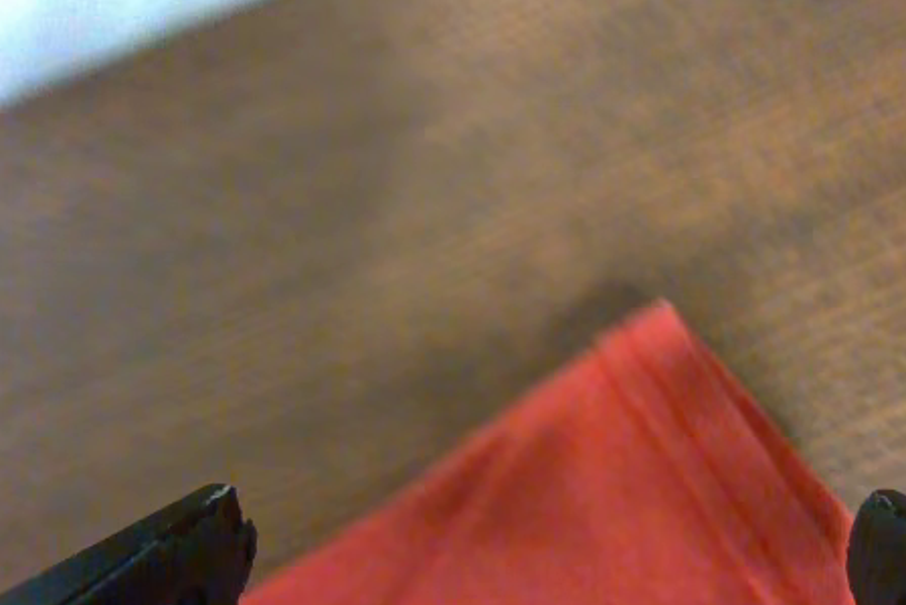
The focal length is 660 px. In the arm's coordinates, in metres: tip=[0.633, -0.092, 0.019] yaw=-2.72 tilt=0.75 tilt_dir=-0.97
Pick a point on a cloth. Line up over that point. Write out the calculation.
Cloth: at (627, 523)
Spot straight below the gripper: (565, 517)
Error right in the image ≈ 0.011 m
Error up in the image ≈ 0.000 m
Image right, in the arm's axes = (cos(yaw), sin(yaw)) = (cos(-2.72), sin(-2.72)) = (-0.912, -0.409)
Image up, in the arm's axes = (-sin(yaw), cos(yaw)) = (0.409, -0.912)
Move = error right × image right + error up × image up = 0.011 × (-0.912, -0.409) + 0.000 × (0.409, -0.912) = (-0.010, -0.004) m
Target = tip + move = (0.633, -0.092) + (-0.010, -0.004) = (0.623, -0.096) m
Distance to move = √((-0.010)² + (-0.004)²) = 0.011 m
Lined up to begin with (within 0.02 m)? 0.011 < 0.02, so yes
